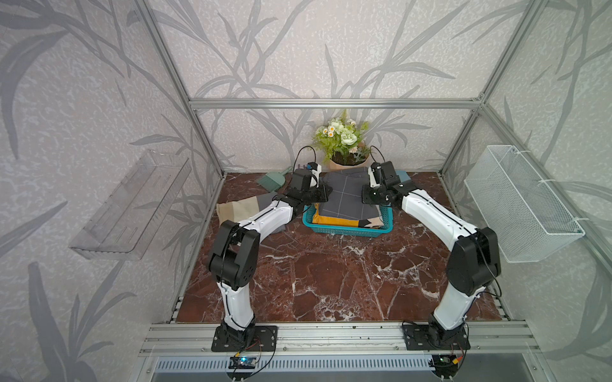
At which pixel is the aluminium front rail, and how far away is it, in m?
(158, 338), 0.768 m
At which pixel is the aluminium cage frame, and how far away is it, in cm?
(604, 242), 55.8 cm
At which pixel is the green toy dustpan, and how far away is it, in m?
(272, 181), 1.187 m
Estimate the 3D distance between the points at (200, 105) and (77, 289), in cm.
71.4
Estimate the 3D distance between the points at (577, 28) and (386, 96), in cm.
54.2
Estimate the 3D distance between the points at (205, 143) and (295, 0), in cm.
69.2
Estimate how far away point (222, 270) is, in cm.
50.6
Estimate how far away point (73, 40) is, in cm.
53.8
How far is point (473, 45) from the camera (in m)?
0.824
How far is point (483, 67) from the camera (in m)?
0.877
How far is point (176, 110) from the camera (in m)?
0.920
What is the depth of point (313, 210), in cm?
99.7
